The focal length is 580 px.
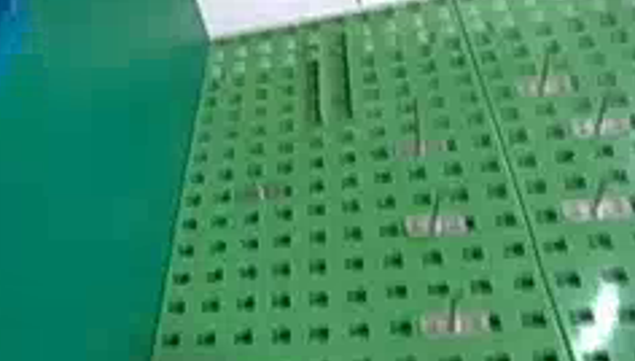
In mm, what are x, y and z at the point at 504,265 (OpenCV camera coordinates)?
(229, 106, 770)

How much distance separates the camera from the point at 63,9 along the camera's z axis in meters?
0.624

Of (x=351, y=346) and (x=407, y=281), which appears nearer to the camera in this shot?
(x=351, y=346)

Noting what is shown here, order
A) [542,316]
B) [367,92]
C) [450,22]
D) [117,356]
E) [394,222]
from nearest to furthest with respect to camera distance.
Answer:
[117,356], [542,316], [394,222], [367,92], [450,22]

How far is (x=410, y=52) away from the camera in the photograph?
1.101 m

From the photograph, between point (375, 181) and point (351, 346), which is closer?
point (351, 346)

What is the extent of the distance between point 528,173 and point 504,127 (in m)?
0.098

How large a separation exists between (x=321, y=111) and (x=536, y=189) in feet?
1.209

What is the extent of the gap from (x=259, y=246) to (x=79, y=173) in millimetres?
312

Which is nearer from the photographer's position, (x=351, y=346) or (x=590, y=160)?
(x=351, y=346)

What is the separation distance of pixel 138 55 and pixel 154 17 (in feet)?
0.398

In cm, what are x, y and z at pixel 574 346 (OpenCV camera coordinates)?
(27.9, 18.3, 68.7)

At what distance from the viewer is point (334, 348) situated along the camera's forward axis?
2.367 ft

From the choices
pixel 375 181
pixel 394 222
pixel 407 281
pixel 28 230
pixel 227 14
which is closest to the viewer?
pixel 28 230

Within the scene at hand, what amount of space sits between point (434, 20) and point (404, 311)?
2.090 feet

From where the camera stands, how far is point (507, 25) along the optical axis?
3.621ft

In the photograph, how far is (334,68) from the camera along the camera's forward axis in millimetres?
1107

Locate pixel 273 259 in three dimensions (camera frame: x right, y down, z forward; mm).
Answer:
(-65, 112, 826)

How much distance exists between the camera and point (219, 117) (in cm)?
106.5

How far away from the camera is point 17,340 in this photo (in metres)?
0.475

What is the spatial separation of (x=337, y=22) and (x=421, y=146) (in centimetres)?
40.7

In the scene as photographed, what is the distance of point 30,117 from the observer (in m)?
0.534

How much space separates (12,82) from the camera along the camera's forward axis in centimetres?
50.7
